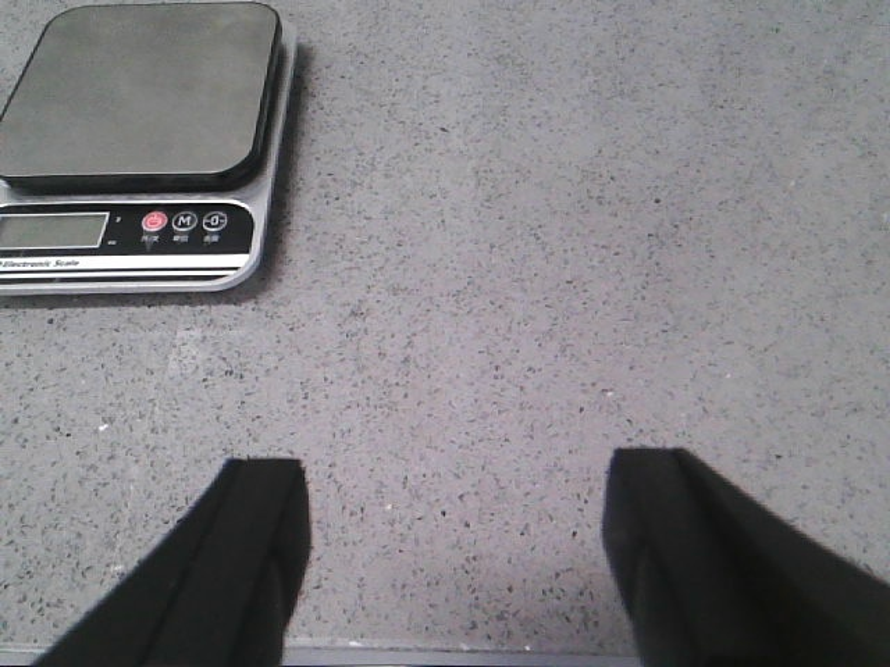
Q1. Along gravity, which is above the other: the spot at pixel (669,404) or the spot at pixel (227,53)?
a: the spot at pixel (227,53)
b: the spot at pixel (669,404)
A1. a

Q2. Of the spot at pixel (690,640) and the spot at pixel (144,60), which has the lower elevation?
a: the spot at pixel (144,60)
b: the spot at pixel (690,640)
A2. a

